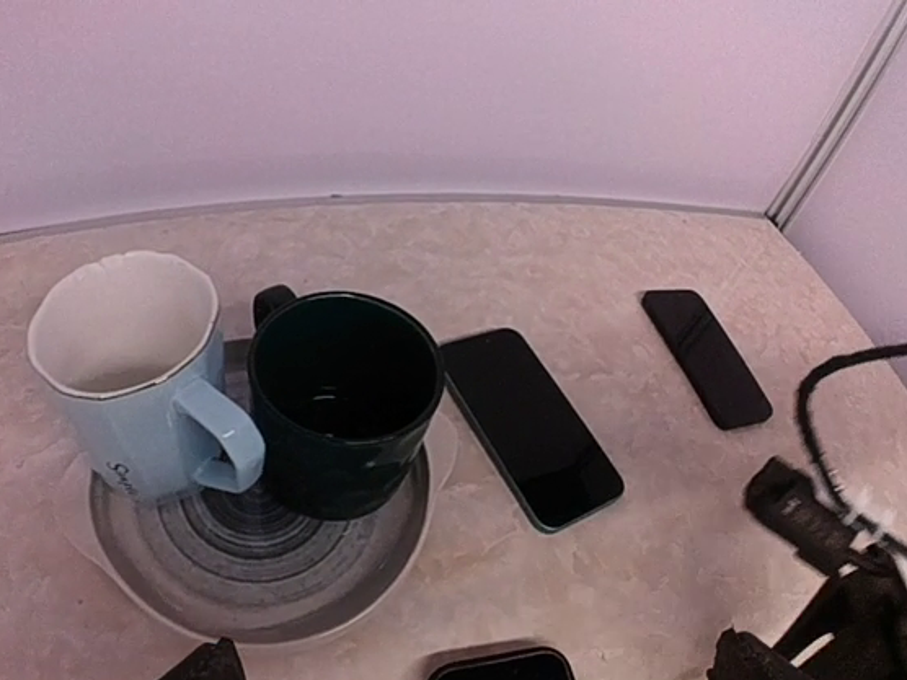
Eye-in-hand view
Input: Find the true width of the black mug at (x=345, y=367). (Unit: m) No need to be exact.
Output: 0.08 meters
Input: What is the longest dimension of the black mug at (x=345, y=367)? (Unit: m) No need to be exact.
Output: 0.11 meters
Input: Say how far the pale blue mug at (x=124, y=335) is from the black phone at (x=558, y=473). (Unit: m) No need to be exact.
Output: 0.26 meters
